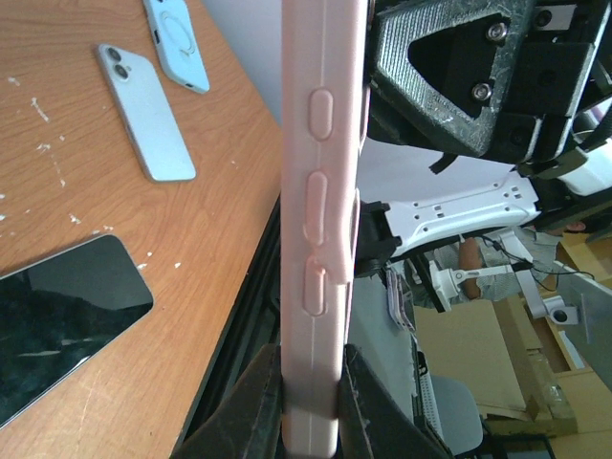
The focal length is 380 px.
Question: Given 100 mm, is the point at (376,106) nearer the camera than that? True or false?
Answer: False

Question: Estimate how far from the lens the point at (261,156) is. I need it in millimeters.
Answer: 595 mm

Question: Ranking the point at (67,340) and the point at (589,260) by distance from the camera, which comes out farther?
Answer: The point at (589,260)

